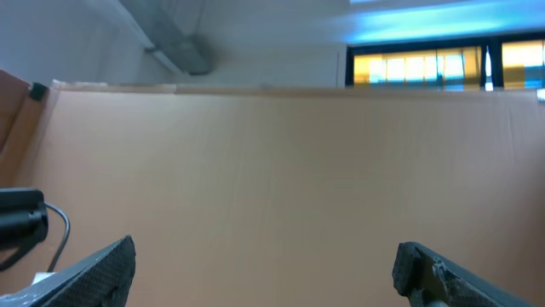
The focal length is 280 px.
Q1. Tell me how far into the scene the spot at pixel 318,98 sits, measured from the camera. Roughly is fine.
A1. roughly 770 mm

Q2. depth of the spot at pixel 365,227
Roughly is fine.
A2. roughly 633 mm

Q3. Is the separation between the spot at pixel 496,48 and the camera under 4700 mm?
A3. yes

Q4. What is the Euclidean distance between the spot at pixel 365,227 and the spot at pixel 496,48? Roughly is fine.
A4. roughly 2686 mm

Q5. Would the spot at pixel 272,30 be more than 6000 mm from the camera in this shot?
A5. no

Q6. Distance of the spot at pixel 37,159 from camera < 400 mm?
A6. no

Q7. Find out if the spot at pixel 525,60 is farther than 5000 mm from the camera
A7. no

